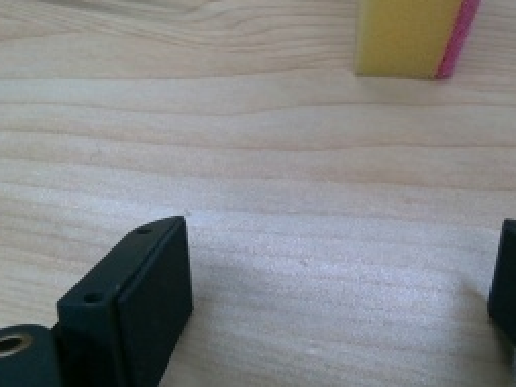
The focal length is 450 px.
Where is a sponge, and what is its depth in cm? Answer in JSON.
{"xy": [408, 29], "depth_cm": 12.3}
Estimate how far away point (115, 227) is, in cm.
11.5
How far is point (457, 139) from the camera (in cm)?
12.8
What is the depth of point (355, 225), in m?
0.115
